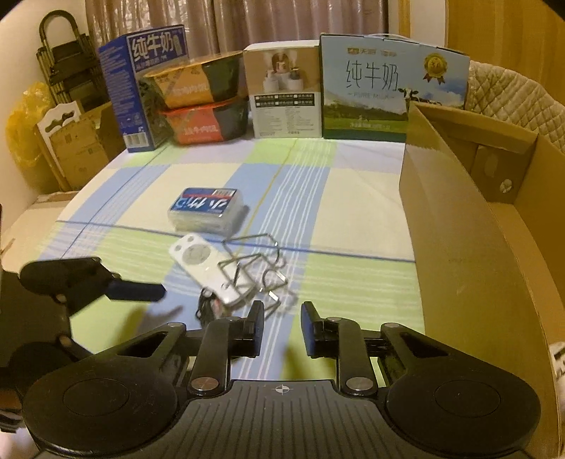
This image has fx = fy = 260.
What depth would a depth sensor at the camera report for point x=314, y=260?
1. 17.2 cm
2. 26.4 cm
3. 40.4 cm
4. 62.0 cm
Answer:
2
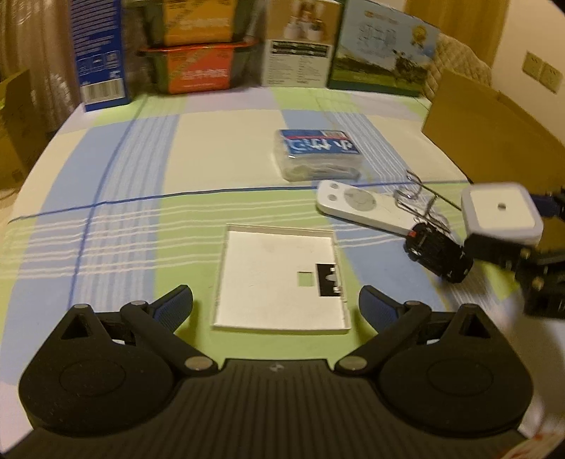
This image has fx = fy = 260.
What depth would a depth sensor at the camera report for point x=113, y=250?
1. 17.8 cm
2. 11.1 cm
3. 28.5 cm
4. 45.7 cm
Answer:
1
